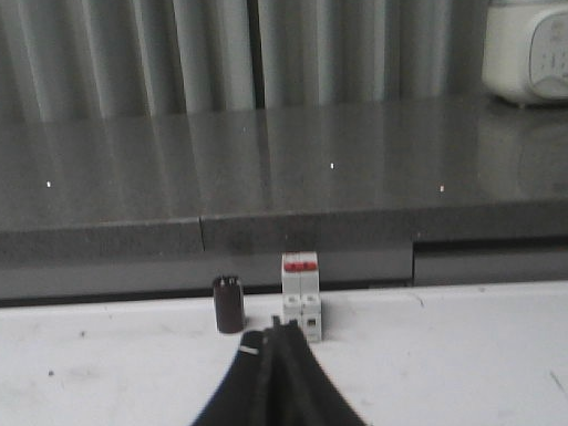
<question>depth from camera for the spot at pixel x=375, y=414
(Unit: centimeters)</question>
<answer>about 43.0 centimeters</answer>
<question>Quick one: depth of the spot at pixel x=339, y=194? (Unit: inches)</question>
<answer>about 24.8 inches</answer>
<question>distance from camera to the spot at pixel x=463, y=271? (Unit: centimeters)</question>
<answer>about 60.8 centimeters</answer>
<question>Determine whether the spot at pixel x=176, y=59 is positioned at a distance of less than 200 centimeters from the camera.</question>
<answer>yes</answer>
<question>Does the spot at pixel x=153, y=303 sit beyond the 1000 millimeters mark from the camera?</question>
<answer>no</answer>
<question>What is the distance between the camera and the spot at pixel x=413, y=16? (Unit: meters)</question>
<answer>about 1.189 meters</answer>
